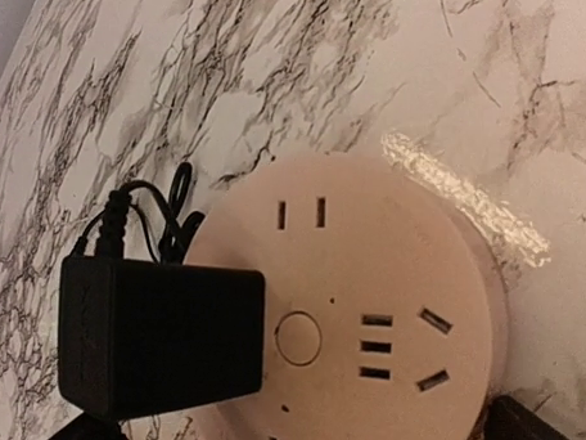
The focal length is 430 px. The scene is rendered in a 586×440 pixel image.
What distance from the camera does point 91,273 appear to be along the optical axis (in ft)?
0.268

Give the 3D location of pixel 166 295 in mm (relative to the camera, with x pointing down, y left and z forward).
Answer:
(16, 26, 88)

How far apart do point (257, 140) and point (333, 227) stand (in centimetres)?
7.5

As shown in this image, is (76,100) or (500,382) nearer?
(500,382)

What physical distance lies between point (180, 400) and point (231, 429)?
1.45 inches

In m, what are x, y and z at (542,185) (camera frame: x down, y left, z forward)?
(-0.009, -0.068, 0.105)

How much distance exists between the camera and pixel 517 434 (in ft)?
0.249

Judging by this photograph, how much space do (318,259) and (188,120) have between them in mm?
119

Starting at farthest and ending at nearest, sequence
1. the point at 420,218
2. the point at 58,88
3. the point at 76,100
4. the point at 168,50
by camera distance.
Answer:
the point at 58,88, the point at 76,100, the point at 168,50, the point at 420,218

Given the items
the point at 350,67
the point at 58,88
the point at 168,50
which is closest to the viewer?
the point at 350,67

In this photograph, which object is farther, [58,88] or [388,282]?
[58,88]

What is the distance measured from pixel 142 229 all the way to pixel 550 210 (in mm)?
175

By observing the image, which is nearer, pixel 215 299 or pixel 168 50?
pixel 215 299

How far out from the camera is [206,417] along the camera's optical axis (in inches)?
4.86

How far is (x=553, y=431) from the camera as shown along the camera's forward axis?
0.232 ft

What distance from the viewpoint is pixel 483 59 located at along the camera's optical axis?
0.119 meters

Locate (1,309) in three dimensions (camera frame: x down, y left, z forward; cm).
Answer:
(8.1, 25.8, 32.1)

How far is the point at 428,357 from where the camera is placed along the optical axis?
0.292 ft

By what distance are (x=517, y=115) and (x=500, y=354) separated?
0.219 ft

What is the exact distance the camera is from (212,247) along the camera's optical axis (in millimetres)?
124

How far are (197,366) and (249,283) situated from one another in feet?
0.082

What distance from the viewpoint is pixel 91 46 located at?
28.0 centimetres

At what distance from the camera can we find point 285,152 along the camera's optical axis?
0.159 meters
